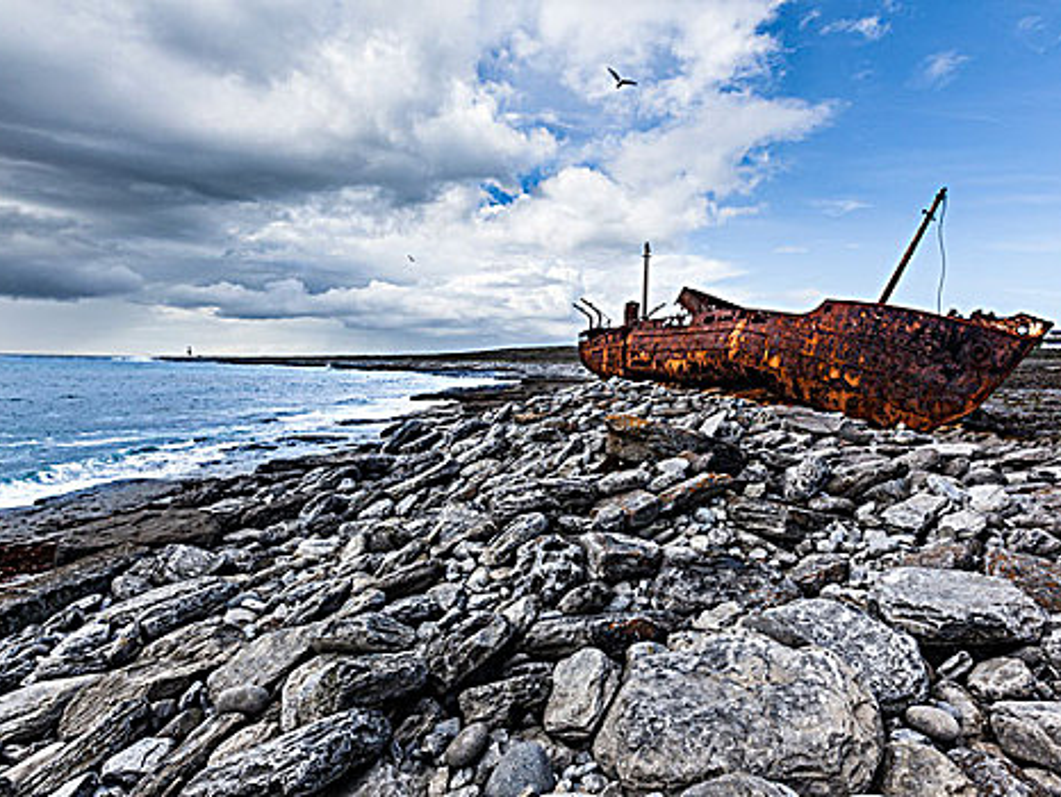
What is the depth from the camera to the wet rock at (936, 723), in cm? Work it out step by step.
Edge pixels: (906, 709), (960, 734)
True size across the line of sight ≈ 31.7 cm
Size in pixels = √((960 − 906)² + (734 − 709)²) = 60 px
Focal length ≈ 580 px
Distance = focal length × true size / size in pixels = 580 × 31.7 / 60 = 306.4 cm
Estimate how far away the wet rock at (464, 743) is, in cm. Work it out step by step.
Edge pixels: (488, 725), (448, 767)
True size across the line of sight ≈ 32.0 cm
Size in pixels = √((488 − 448)² + (767 − 725)²) = 58 px
Distance = focal length × true size / size in pixels = 580 × 32.0 / 58 = 320.0 cm
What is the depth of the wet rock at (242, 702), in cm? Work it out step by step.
Edge pixels: (213, 700), (271, 700)
True size across the line of sight ≈ 36.9 cm
Size in pixels = 271 − 213 = 58 px
Distance = focal length × true size / size in pixels = 580 × 36.9 / 58 = 369.0 cm
